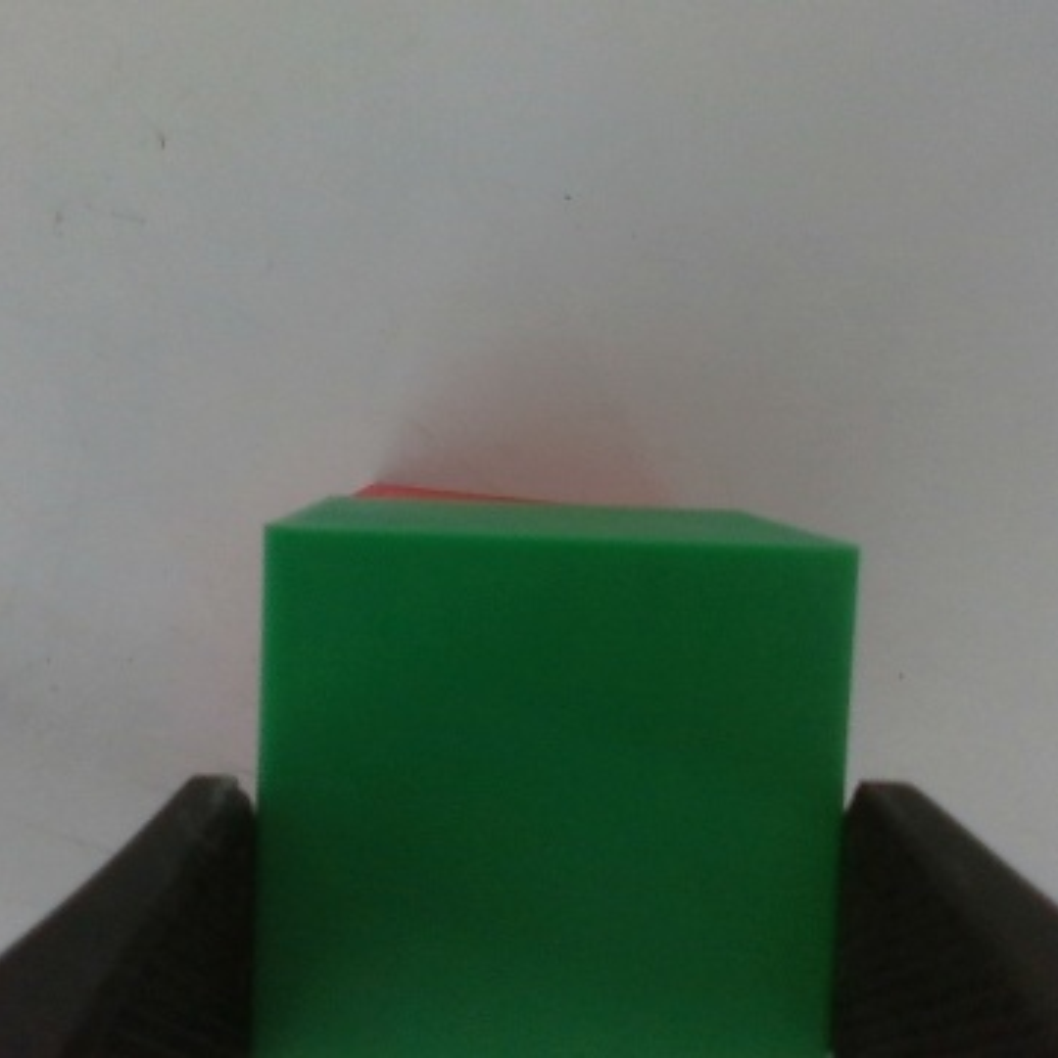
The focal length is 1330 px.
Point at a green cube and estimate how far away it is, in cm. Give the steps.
Pixel: (562, 671)
Edge pixels: (259, 776), (841, 792)
Span in pixels = √((841 − 259)² + (792 − 776)²) = 582 px
Actual span ≈ 5.1 cm
Depth = focal length × actual span / span in pixels = 1330 × 5.1 / 582 = 11.7 cm
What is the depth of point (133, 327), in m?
0.207
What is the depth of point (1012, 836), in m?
0.212
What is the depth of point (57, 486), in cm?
20.9
